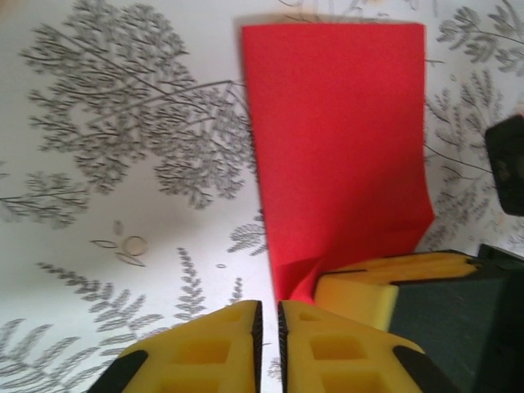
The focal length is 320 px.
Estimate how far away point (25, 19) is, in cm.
8.8
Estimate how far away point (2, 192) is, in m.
0.092
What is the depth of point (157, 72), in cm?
10.5
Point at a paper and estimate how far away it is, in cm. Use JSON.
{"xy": [336, 139], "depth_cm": 13.8}
